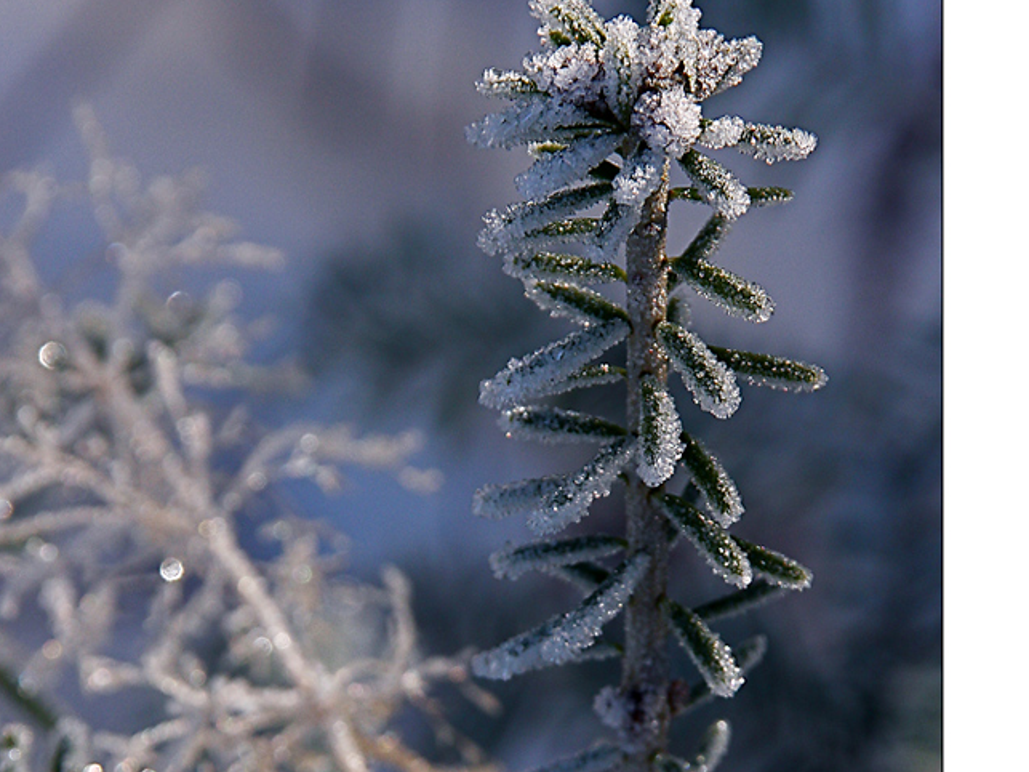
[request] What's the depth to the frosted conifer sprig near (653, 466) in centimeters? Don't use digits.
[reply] seventeen centimetres
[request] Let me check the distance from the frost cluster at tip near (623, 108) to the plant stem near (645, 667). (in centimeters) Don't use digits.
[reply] six centimetres
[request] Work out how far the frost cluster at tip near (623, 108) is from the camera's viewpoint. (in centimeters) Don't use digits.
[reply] seventeen centimetres
